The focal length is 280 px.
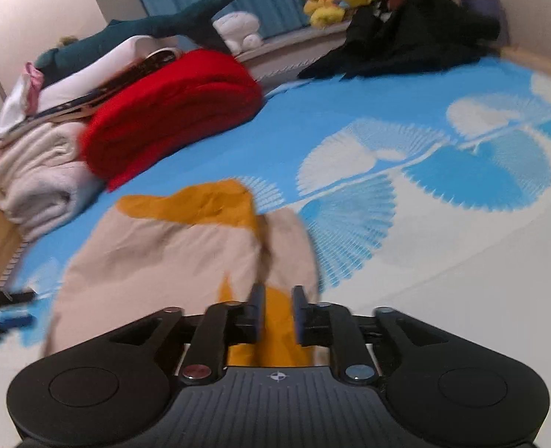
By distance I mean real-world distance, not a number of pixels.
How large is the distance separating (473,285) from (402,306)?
0.074m

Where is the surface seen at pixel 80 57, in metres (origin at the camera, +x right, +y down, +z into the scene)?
(-0.721, -0.612, 0.684)

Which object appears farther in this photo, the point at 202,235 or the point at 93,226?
the point at 93,226

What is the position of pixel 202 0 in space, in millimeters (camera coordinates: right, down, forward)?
(-235, -703, 634)

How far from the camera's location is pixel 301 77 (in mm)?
886

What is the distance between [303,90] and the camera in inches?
31.28

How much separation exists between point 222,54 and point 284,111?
333 mm

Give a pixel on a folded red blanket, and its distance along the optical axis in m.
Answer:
(170, 103), 0.660 m

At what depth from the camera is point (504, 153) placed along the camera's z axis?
0.293 metres

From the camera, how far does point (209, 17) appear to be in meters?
0.685

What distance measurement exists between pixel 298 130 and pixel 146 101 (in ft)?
1.394

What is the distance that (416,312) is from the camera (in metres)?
0.211

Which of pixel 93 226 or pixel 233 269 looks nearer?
pixel 233 269

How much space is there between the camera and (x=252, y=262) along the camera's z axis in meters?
0.251

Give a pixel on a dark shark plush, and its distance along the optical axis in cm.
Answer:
(152, 26), 68.3 cm

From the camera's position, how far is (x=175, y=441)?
3.5cm

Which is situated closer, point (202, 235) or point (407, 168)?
point (202, 235)

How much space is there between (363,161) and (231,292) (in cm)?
28.8

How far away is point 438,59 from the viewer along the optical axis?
559 millimetres
